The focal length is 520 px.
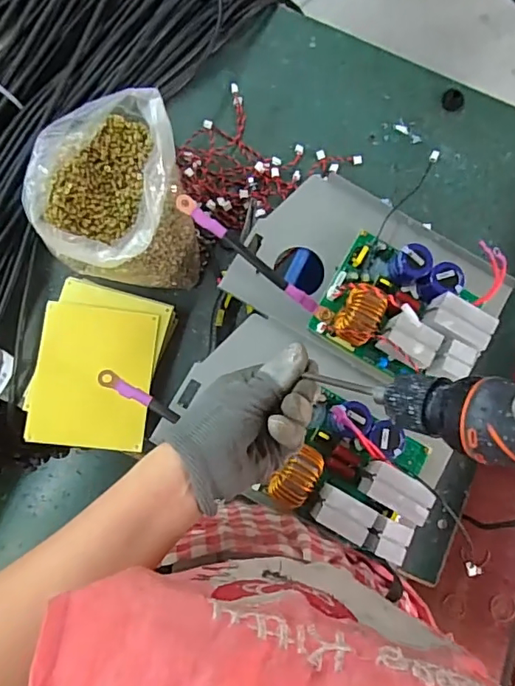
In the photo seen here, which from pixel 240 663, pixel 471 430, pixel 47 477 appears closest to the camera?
pixel 240 663

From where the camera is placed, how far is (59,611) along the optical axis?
0.647ft

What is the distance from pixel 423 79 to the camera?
26.58 inches

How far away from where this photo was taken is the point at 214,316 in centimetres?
60.3

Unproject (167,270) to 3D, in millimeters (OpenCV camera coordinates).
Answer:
(-99, -80, 573)

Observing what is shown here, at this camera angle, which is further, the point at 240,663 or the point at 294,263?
the point at 294,263

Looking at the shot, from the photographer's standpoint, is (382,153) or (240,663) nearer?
(240,663)

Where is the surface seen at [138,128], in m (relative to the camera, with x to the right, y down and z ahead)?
(-0.125, -0.225, 0.544)

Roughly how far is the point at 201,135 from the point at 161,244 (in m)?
0.185

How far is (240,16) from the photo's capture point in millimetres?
657

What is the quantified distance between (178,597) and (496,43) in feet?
4.632

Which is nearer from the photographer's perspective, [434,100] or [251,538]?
[251,538]

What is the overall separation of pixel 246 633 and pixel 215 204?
0.505m

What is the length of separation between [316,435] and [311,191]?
0.844ft

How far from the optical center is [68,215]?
526mm

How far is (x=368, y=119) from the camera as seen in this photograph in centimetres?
66.7

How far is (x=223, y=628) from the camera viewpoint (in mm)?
205

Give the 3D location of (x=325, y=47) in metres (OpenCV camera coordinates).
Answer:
(0.087, -0.382, 0.671)

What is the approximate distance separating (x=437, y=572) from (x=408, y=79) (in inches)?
24.11

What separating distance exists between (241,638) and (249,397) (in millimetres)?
171

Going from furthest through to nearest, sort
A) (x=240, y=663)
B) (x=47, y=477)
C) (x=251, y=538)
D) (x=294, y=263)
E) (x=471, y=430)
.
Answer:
1. (x=47, y=477)
2. (x=294, y=263)
3. (x=251, y=538)
4. (x=471, y=430)
5. (x=240, y=663)

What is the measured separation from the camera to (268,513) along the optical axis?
466mm

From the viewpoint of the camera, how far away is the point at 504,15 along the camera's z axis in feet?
4.009
